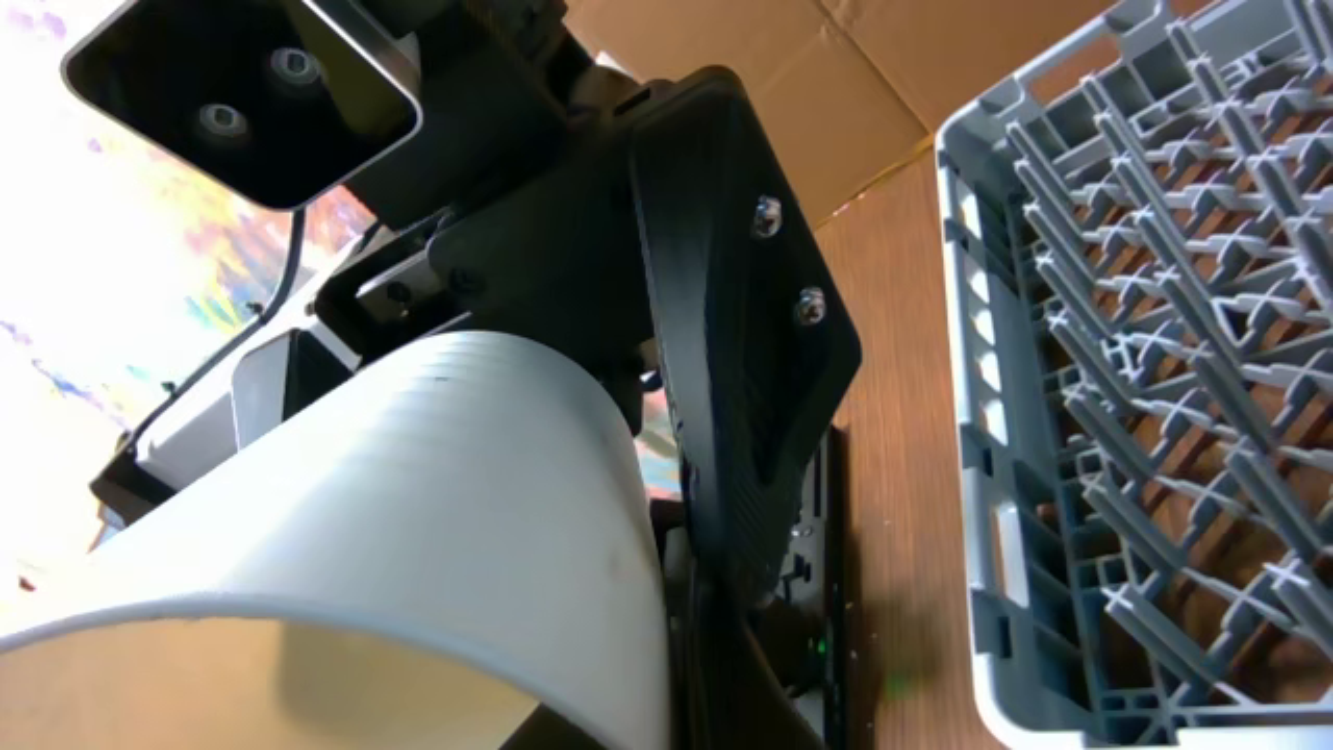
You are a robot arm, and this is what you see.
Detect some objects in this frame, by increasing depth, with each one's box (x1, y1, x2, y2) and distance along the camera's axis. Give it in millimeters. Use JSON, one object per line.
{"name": "gray plastic dish rack", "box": [937, 0, 1333, 748], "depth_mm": 364}
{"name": "cardboard box", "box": [567, 0, 1112, 221], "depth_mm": 761}

